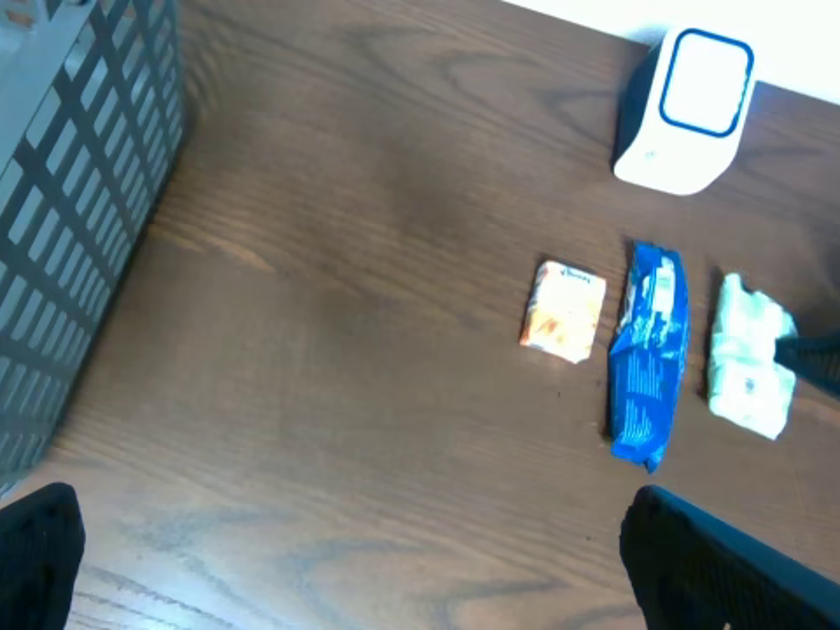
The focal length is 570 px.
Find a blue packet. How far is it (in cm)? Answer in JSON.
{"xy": [653, 331], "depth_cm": 47.2}
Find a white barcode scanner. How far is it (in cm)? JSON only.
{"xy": [685, 102], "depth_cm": 48.3}
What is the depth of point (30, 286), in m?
0.277
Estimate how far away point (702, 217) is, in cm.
53.9
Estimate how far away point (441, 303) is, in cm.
48.8
